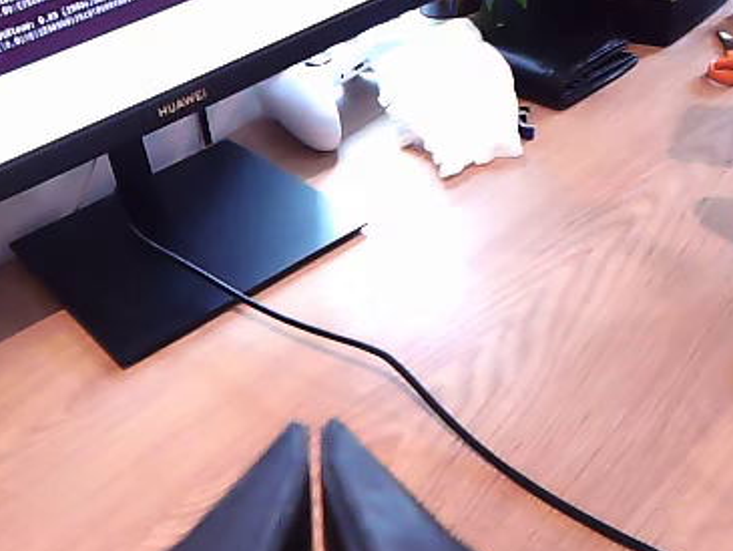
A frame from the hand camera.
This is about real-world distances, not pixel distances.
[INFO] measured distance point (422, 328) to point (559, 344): 7.3 cm.
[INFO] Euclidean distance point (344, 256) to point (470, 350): 12.2 cm.
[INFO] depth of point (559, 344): 48.2 cm.
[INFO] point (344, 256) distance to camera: 57.3 cm.
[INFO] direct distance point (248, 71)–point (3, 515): 27.9 cm.
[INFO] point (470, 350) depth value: 48.6 cm.
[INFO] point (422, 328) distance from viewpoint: 50.7 cm.
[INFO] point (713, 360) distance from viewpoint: 45.8 cm.
